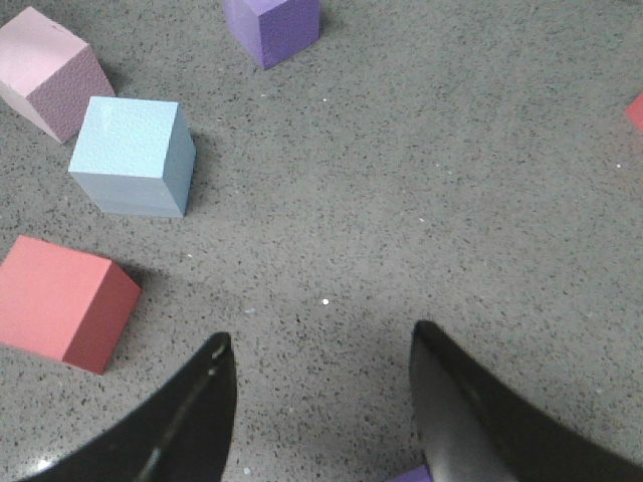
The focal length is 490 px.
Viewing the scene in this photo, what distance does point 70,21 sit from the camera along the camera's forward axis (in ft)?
1.466

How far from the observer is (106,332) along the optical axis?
314mm

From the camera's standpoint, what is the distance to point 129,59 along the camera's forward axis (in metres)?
0.432

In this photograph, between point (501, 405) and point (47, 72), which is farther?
point (47, 72)

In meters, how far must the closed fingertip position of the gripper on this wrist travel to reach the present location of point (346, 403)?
0.224

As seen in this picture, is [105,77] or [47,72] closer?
[47,72]

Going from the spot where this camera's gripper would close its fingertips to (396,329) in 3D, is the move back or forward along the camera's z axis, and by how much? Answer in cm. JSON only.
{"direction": "forward", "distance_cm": 22.8}

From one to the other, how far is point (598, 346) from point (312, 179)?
9.30 inches

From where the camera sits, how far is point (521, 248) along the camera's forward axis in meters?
0.373

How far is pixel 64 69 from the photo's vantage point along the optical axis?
0.354 metres

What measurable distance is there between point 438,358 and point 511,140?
35.9 cm

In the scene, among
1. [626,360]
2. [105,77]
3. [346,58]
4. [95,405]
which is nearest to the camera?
[95,405]

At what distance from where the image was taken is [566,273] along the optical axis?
36.6 cm

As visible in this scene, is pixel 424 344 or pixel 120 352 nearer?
pixel 424 344

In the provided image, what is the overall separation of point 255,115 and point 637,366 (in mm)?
337

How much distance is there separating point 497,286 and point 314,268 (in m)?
0.133

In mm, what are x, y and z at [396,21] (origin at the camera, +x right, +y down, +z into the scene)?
(72, -193, 462)

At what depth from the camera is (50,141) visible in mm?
396

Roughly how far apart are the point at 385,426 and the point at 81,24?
1.378 ft

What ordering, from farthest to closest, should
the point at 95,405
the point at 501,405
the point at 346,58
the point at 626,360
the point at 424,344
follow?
1. the point at 346,58
2. the point at 626,360
3. the point at 95,405
4. the point at 424,344
5. the point at 501,405

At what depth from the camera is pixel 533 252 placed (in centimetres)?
37.2

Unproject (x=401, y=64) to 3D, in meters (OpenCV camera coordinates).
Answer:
(0.073, -0.146, 0.441)

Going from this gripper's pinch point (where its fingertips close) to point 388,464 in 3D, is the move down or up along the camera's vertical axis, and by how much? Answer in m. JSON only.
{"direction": "down", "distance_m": 0.115}

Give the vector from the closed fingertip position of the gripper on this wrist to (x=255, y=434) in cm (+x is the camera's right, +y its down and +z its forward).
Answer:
(-4.3, 9.8, 19.9)

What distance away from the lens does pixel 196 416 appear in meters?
0.085

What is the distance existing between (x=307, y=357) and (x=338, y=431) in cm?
5.0

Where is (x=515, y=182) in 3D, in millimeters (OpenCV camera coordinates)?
(157, -38, 396)
